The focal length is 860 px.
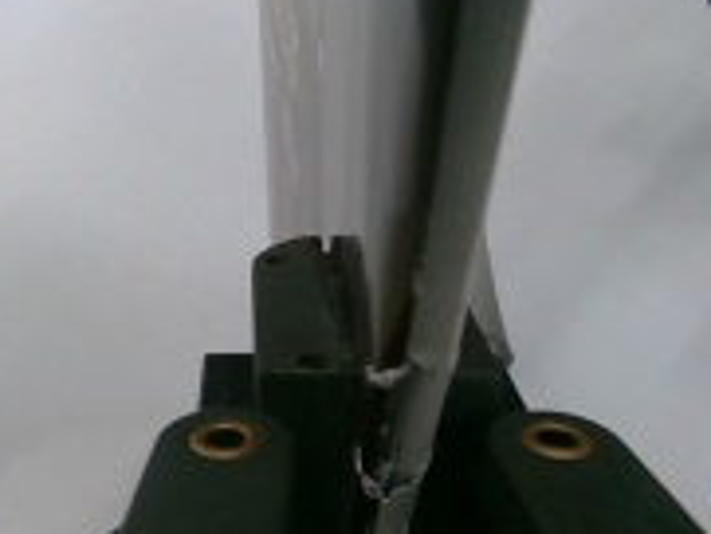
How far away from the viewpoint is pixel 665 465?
1.013 feet

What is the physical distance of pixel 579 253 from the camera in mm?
367

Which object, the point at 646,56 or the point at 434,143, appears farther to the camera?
the point at 646,56

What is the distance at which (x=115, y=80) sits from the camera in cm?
40.4

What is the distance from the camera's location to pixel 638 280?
1.184 ft

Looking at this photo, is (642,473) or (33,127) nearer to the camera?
(642,473)

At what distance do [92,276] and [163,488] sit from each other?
27.9 centimetres

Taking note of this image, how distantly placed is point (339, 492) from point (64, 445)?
230 millimetres

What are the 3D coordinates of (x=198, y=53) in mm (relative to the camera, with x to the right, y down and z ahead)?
(-78, -105, 422)

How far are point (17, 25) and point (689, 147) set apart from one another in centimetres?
33.0

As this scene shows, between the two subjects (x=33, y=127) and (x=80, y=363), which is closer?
(x=80, y=363)

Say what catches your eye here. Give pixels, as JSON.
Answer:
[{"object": "magazine", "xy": [418, 107]}]

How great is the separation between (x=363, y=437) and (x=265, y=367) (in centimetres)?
1.2

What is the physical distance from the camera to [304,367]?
0.09 metres

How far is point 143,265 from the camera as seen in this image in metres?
0.34

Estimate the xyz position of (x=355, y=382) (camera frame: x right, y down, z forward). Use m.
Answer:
(0.000, 0.011, 0.082)

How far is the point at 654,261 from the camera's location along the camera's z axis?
14.49 inches

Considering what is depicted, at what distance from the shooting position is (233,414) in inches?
3.17
